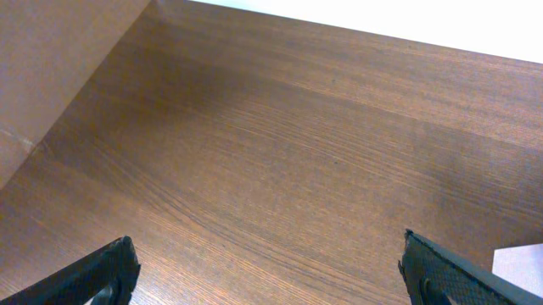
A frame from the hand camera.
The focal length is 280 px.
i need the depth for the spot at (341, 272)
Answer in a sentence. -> In camera coordinates, the spot at (341, 272) has a depth of 13.4 inches.
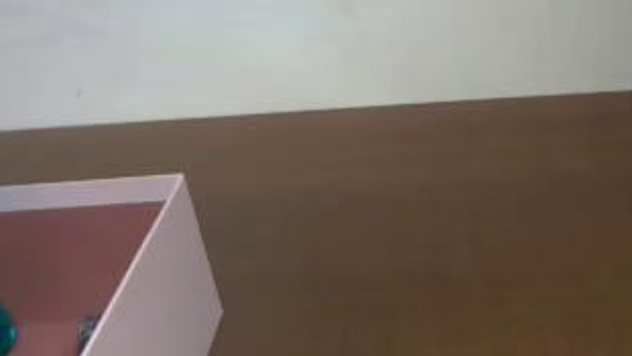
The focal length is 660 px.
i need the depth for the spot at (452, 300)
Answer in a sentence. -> In camera coordinates, the spot at (452, 300) has a depth of 14.8 inches.
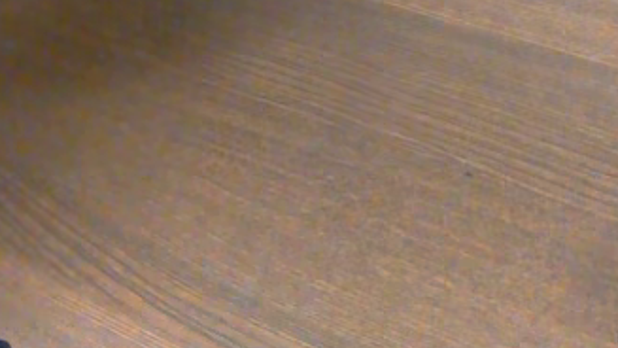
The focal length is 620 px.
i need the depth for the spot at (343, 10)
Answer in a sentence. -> In camera coordinates, the spot at (343, 10) has a depth of 18.5 inches.
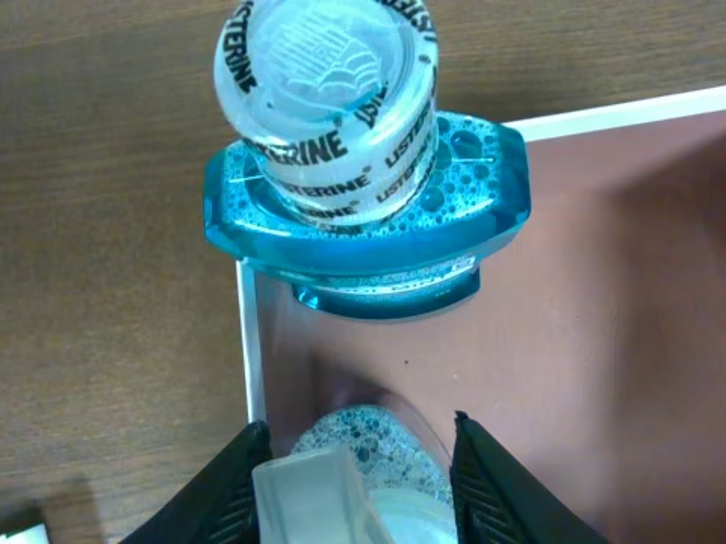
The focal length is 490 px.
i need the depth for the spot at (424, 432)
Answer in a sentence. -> In camera coordinates, the spot at (424, 432) has a depth of 8.8 inches.
